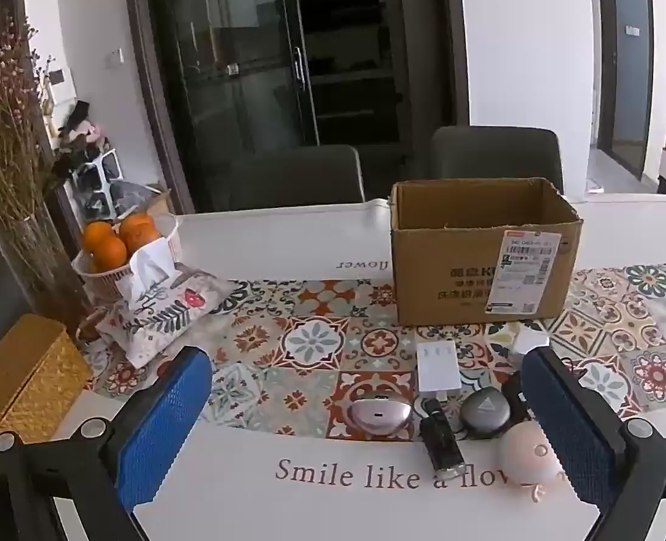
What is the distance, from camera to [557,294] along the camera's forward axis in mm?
424

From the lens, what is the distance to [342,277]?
630 mm

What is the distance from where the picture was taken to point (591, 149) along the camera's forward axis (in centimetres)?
300.2

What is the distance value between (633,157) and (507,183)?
358.3cm

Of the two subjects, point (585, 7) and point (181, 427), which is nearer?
point (181, 427)

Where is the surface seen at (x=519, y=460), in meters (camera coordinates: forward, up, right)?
(0.286, -0.181, 0.168)

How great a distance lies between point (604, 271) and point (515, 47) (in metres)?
1.205

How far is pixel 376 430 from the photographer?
0.365m

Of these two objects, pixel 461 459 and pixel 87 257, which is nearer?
pixel 461 459

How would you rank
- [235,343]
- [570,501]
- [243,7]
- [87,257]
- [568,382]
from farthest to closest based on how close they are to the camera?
[243,7] → [87,257] → [235,343] → [570,501] → [568,382]

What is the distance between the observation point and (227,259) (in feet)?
2.432

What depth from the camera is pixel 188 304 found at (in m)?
0.557

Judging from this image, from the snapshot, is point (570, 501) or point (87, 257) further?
point (87, 257)

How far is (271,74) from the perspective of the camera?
1.602 metres

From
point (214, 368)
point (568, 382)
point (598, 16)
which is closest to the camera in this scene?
point (568, 382)

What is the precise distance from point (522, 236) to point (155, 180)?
1.994m

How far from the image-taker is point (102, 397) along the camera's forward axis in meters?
0.465

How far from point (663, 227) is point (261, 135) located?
174.2cm

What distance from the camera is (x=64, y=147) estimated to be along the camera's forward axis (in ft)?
5.282

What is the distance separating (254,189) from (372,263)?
46.8 cm

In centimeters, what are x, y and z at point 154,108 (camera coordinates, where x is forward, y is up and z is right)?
(166.2, 81.3, -94.6)

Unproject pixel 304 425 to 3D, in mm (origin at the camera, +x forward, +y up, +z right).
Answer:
(403, -177, -35)

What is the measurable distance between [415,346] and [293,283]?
0.821ft
